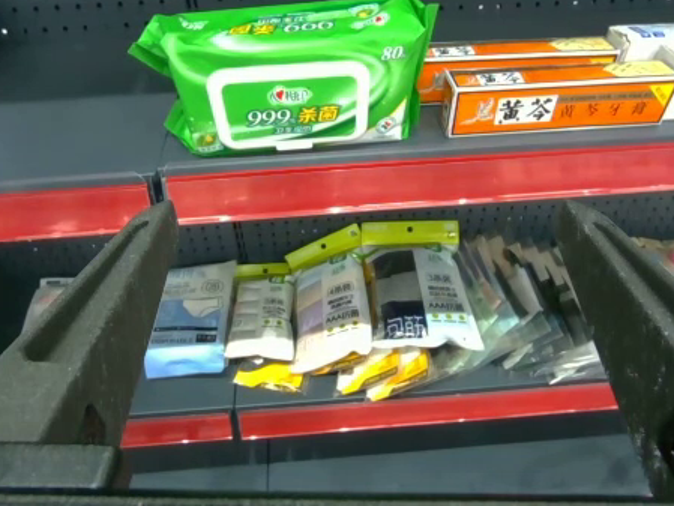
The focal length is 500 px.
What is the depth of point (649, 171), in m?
0.42
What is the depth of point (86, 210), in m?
0.40
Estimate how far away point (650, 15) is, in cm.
60.6
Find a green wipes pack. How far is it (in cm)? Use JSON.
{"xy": [291, 72], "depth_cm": 34.1}
